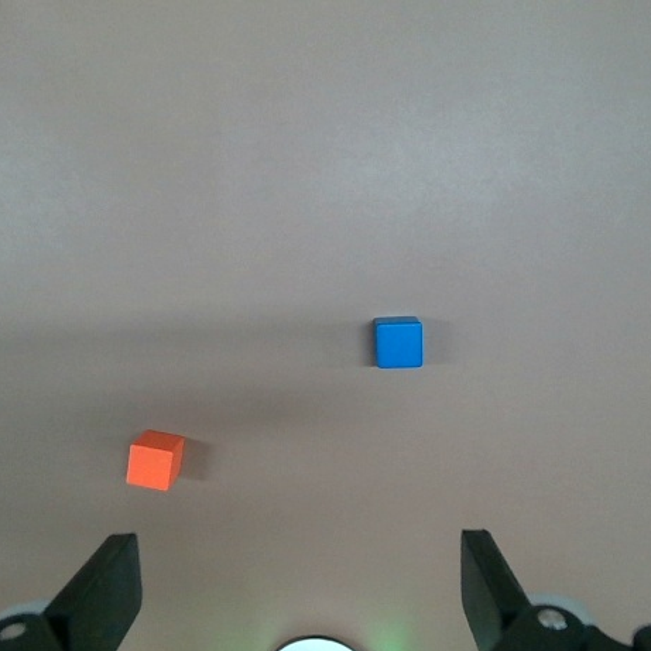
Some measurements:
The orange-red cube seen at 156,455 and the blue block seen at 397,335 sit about 307 millimeters from each other.
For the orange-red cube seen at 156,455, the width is 58 millimeters.
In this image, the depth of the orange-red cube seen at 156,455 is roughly 624 millimeters.
